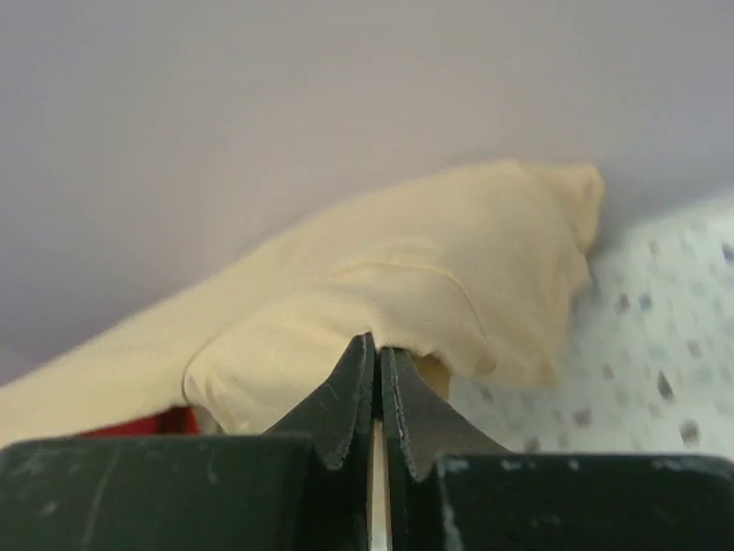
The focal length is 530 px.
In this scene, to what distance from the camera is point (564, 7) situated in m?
0.397

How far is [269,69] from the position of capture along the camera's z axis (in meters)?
0.443

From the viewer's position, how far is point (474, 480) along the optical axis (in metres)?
0.032

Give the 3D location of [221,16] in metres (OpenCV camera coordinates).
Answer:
(-0.111, -0.198, 0.409)

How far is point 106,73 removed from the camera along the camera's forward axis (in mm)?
448

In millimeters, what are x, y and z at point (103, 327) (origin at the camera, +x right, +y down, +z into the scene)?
(-383, 76, 773)

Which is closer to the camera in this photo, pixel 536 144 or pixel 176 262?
pixel 536 144

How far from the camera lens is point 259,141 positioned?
1.649 feet

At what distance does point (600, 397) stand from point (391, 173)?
30.0 cm

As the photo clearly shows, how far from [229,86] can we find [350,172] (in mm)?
138

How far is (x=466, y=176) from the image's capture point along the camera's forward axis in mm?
514

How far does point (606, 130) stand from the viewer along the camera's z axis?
484 mm

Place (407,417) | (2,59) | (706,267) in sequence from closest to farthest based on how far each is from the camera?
(407,417) → (2,59) → (706,267)

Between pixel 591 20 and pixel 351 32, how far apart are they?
187mm

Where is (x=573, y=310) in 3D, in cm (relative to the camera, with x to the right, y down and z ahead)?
(22.5, 3.8, 56.3)

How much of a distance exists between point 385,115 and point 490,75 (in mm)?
98

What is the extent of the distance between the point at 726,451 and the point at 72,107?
63.4 cm

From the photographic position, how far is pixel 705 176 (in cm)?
52.5

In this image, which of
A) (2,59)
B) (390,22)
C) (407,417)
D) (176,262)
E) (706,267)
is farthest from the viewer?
(176,262)

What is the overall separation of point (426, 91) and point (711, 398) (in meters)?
0.366

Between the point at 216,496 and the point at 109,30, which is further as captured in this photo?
the point at 109,30

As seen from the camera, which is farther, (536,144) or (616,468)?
(536,144)

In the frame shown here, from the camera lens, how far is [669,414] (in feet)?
1.503
